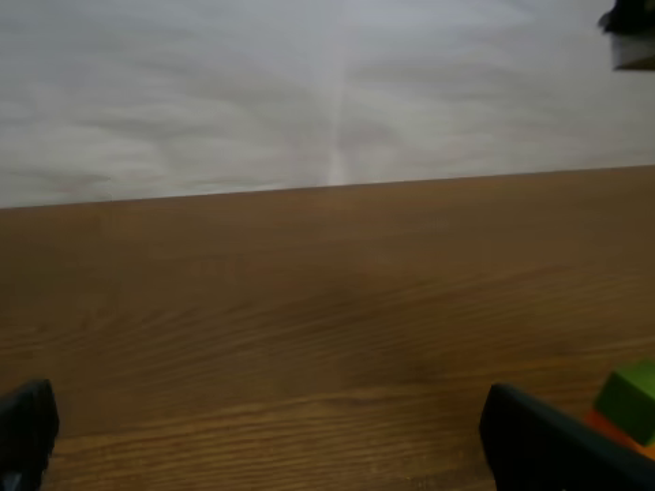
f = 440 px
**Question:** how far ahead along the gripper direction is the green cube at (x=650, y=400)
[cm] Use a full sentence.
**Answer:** The axial distance from the jaws to the green cube at (x=650, y=400) is 8.8 cm.

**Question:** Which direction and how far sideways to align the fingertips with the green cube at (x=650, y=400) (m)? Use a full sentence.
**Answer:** The lateral move that lines the hand up with the green cube at (x=650, y=400) is 0.180 m to the right.

